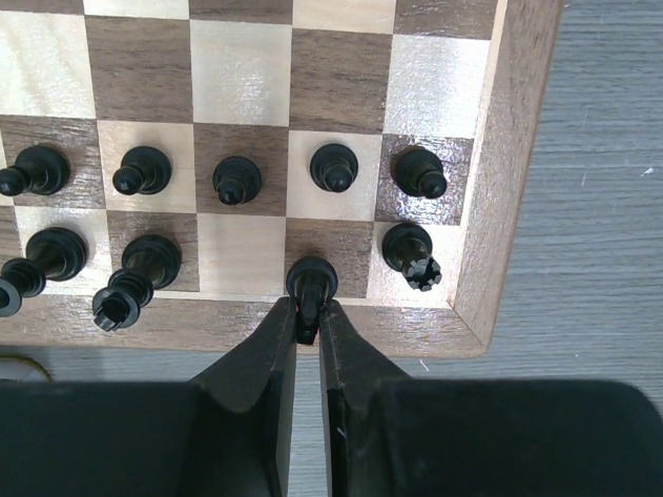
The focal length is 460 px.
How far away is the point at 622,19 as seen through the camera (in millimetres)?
166

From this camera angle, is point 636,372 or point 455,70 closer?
point 455,70

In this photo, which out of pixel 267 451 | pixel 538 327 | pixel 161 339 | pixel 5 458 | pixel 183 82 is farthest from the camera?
pixel 538 327

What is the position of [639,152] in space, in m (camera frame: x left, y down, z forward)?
(-0.122, -0.038, 0.183)

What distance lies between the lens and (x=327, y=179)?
13.2 cm

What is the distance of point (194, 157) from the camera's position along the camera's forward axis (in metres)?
0.147

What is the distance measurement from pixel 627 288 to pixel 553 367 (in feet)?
0.157

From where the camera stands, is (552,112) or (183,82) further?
(552,112)

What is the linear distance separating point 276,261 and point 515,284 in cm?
10.7

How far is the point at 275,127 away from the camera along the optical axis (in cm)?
14.6

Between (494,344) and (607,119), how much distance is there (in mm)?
103

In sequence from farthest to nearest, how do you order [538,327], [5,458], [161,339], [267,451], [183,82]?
[538,327] > [161,339] > [183,82] > [267,451] > [5,458]

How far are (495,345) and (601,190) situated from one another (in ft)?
0.259

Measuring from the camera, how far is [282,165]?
0.492ft

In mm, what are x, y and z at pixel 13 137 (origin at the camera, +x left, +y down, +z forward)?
(101, -36, 140)

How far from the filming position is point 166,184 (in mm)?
146

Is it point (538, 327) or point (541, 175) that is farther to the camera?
point (538, 327)

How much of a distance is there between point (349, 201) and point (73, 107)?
9.3cm

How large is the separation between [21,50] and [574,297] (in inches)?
8.95

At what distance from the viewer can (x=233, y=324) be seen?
169 mm

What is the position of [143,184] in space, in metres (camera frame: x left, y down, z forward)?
(0.056, -0.019, 0.132)

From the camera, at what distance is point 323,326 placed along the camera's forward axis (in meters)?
0.121

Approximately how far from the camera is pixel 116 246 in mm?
155
